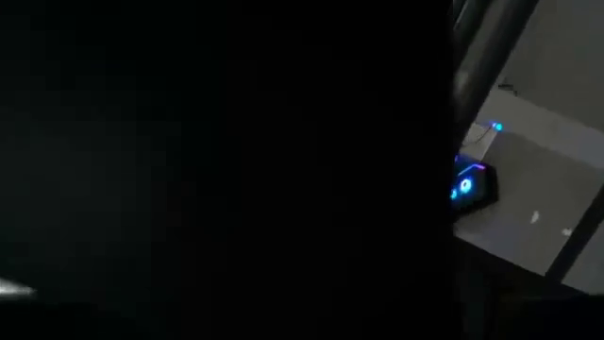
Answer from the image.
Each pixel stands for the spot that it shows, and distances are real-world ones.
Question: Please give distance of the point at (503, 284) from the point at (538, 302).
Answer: 1.0 cm

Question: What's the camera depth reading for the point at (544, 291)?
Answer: 5.9 cm

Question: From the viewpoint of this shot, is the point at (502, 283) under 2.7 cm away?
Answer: Nope

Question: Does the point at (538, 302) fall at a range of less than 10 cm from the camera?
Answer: Yep

